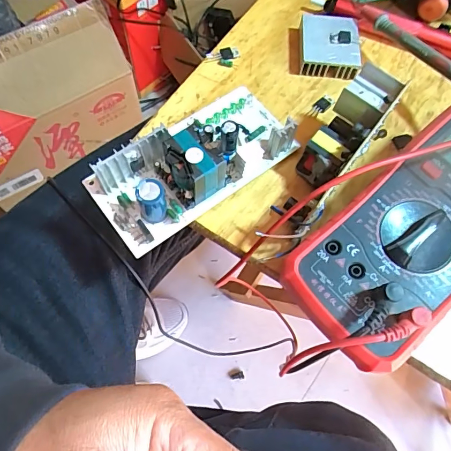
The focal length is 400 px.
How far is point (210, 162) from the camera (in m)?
0.261
